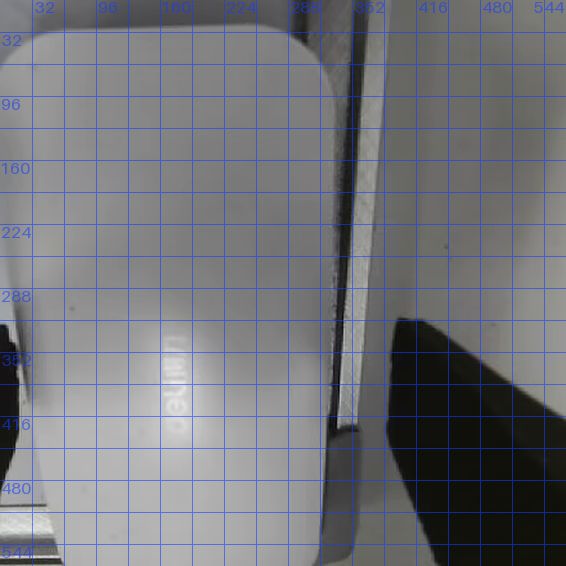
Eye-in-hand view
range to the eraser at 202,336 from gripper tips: 6 mm
